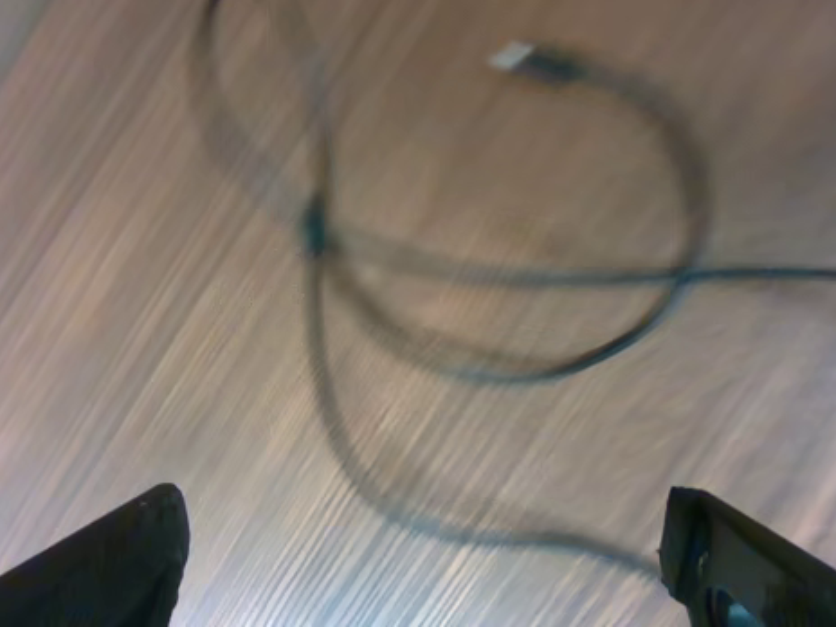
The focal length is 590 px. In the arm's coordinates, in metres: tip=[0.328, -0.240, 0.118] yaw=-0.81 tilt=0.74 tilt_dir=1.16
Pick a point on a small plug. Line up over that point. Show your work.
Small plug: pixel (530, 60)
Where the gripper would land: (552, 478)
Gap right in the image ≈ -0.001 m
Gap up in the image ≈ 0.173 m
Image right, in the arm's axes = (cos(yaw), sin(yaw)) = (cos(-0.81), sin(-0.81)) = (0.689, -0.724)
Image up, in the arm's axes = (-sin(yaw), cos(yaw)) = (0.724, 0.689)
Move = gap right × image right + gap up × image up = -0.001 × (0.689, -0.724) + 0.173 × (0.724, 0.689) = (0.125, 0.120) m
Goal = tip + move = (0.328, -0.240) + (0.125, 0.120) = (0.453, -0.120) m
Length of the move = √(0.125² + 0.120²) = 0.173 m
Lined up before the move (within 0.02 m)? 0.173 ≥ 0.02, so no
